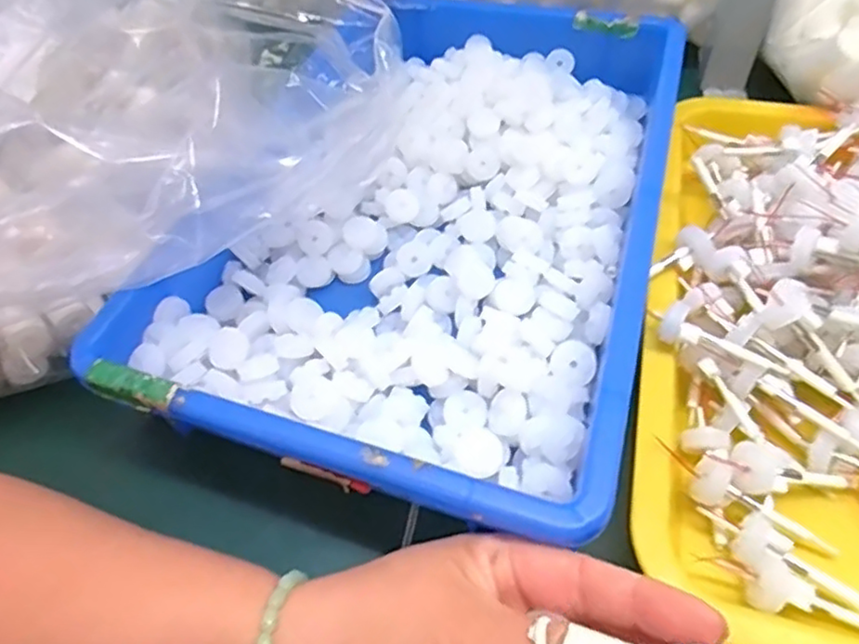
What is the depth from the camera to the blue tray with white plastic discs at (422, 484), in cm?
38.2
